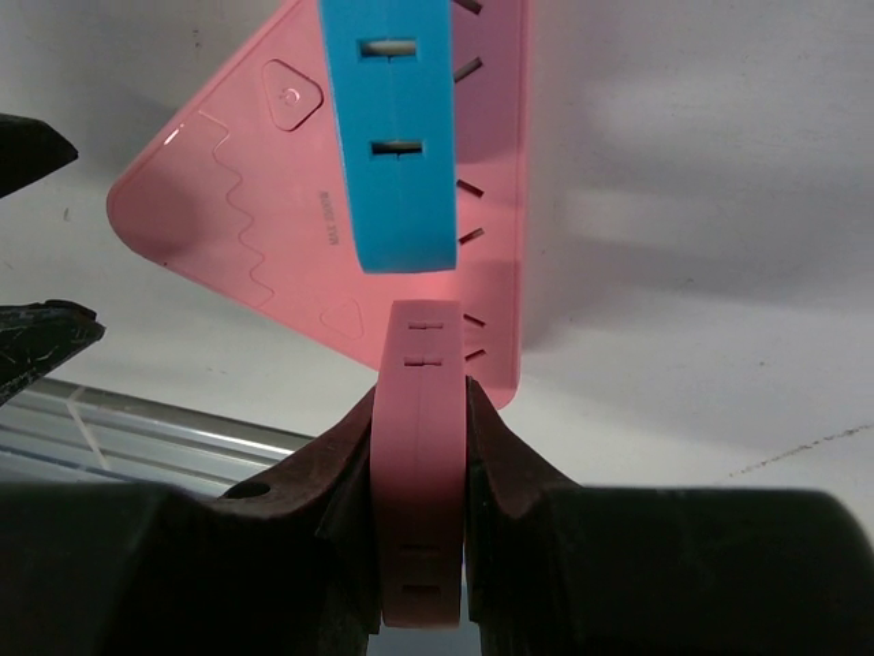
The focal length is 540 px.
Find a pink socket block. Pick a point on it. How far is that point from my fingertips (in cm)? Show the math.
Where the fingertips would meet: pixel (428, 392), depth ≈ 14.9 cm
Pink socket block: pixel (419, 427), depth ≈ 8.9 cm
Ahead = object depth - fingertip depth = 8.9 - 14.9 = -6.0 cm
Right of the fingertips ≈ 0.1 cm
Down from the fingertips ≈ -0.2 cm
Distance = √(ahead² + right² + down²) = √((-6.0)² + 0.1² + (-0.2)²) = 6.0 cm
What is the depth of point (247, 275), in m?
0.16
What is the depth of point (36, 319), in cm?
11.7
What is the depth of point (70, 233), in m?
0.23
